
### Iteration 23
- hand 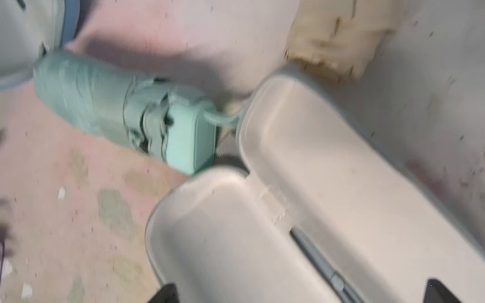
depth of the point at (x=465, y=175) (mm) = 170
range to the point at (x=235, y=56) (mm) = 243
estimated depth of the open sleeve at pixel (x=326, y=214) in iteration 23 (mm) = 210
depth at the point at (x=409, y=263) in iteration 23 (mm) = 186

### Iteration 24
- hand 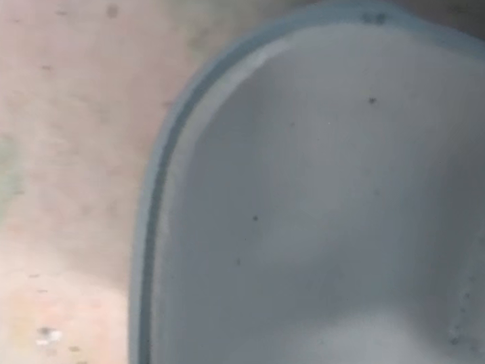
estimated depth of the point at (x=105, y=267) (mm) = 122
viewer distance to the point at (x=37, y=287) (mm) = 122
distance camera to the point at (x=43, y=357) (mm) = 127
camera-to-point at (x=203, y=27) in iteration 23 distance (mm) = 258
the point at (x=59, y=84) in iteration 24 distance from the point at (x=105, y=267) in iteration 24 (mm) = 48

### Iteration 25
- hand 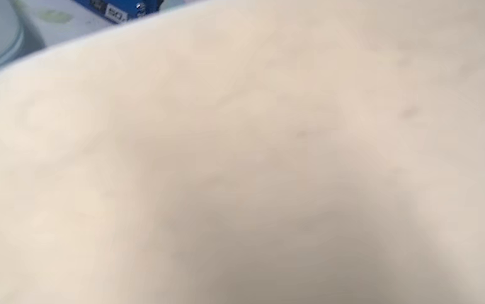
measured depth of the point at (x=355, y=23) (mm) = 70
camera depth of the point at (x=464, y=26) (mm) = 70
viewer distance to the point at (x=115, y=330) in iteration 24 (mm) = 126
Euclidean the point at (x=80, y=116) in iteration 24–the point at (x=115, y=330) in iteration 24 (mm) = 58
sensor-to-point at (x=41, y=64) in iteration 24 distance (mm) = 109
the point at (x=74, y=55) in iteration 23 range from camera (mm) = 277
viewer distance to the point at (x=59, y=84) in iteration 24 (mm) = 110
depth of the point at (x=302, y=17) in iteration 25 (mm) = 70
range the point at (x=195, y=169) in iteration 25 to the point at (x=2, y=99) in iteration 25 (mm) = 29
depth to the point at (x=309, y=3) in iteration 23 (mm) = 175
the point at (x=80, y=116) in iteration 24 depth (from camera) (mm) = 112
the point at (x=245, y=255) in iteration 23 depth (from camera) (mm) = 240
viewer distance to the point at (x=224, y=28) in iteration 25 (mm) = 69
